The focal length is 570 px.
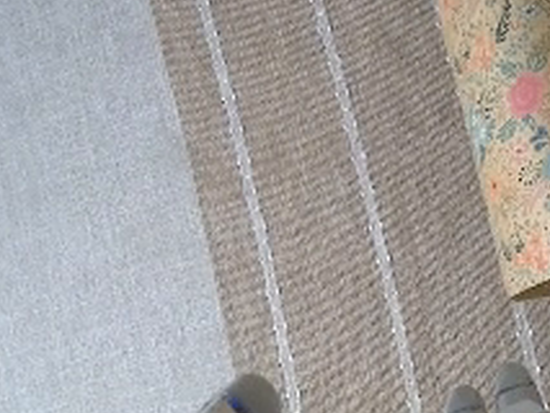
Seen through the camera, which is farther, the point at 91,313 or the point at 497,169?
the point at 91,313

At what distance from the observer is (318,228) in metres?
0.55

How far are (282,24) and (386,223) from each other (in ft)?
0.69

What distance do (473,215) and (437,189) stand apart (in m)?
0.04

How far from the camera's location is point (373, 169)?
1.766 feet

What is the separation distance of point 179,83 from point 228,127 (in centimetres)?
6.8

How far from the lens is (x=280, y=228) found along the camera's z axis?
56.1 cm

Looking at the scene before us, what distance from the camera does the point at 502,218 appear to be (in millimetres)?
343

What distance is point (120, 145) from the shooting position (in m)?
0.64

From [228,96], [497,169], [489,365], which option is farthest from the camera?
[228,96]

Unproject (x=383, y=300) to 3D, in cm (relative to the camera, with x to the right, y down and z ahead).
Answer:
(10.0, 7.9, 51.2)

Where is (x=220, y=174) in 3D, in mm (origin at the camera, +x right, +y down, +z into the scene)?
(-46, -26, 594)

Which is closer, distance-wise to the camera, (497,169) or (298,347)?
(497,169)

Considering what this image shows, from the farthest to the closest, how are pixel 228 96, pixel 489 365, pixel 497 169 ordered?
pixel 228 96
pixel 489 365
pixel 497 169

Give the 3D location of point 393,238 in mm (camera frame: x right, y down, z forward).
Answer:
(110, 27, 519)

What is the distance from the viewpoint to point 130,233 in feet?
2.03

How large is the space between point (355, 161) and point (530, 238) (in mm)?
244

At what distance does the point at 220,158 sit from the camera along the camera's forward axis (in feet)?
1.96

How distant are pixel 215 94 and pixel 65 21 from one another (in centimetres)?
18.6

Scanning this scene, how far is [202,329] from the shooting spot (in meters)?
0.57

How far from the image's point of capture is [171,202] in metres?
0.61

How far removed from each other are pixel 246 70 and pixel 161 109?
9.4 centimetres

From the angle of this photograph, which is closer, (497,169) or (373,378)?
(497,169)
